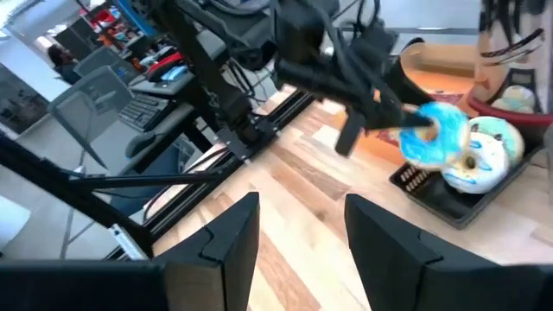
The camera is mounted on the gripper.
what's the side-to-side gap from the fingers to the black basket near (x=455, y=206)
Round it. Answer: 24 cm to the right
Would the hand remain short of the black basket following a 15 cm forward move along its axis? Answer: yes
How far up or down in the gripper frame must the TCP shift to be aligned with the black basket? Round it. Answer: 15 cm down
